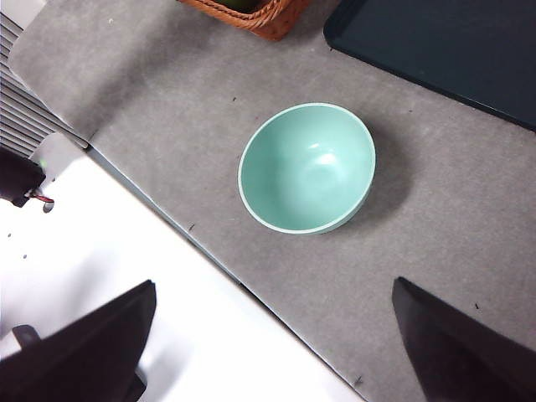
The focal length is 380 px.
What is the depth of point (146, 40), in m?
0.536
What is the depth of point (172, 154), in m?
0.450
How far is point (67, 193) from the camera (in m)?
0.493
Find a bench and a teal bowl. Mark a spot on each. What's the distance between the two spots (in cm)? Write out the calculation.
Bench: pixel (435, 227), depth ≈ 31.5 cm
Teal bowl: pixel (307, 167), depth ≈ 37.0 cm
Gap across the image ≈ 11.5 cm
Depth gap = 37.0 - 31.5 = 5.5 cm
Distance = sqrt(gap across the image^2 + depth gap^2) = sqrt(11.5^2 + 5.5^2) = 12.7 cm
